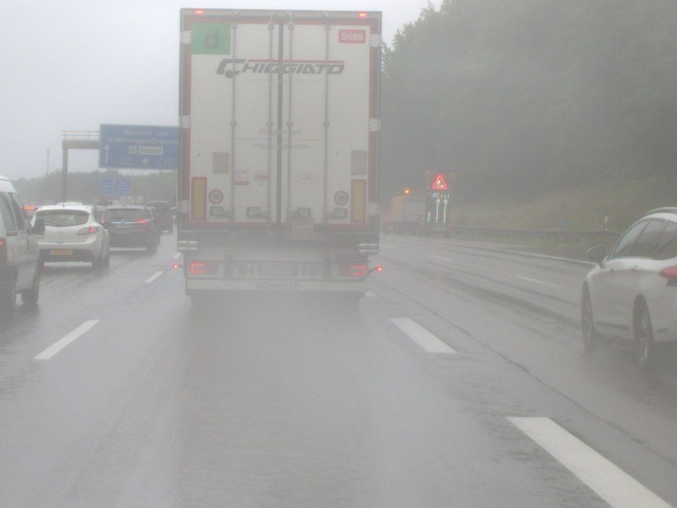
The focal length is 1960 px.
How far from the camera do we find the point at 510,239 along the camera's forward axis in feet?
81.6

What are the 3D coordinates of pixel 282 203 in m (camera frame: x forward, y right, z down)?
(24.93, -0.71, -0.64)

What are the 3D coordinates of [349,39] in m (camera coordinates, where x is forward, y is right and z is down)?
(24.87, 0.14, -2.70)

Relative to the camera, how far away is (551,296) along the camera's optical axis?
979 inches

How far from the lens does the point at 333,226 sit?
81.8ft

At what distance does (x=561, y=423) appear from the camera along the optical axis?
13700 mm

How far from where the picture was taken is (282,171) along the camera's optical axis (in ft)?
81.7

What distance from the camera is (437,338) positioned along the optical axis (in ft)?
71.2

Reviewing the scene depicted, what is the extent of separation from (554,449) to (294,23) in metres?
13.4

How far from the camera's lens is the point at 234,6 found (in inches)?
975

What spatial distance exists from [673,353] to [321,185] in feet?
30.7

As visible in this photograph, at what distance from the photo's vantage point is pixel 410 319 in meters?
24.9

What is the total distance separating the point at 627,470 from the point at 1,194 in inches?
588

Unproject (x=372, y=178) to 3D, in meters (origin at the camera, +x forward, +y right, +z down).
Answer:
(25.01, 0.43, -0.95)

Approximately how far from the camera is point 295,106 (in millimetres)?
24905
